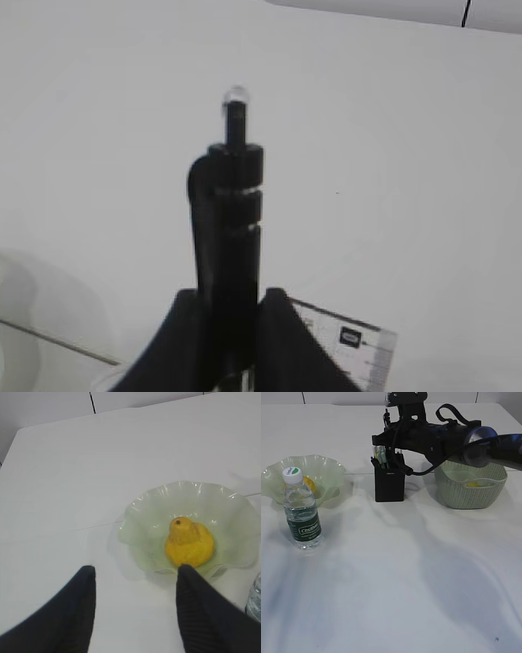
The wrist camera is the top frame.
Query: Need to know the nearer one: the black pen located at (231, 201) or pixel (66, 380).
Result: the black pen located at (231, 201)
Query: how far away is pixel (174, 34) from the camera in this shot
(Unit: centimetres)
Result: roughly 66.6 centimetres
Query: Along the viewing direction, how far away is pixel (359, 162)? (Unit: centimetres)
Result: roughly 45.2 centimetres
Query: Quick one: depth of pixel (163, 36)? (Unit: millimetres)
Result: roughly 663 millimetres
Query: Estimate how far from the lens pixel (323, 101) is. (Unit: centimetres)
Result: roughly 53.4 centimetres
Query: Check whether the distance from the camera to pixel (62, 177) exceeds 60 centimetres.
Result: nope
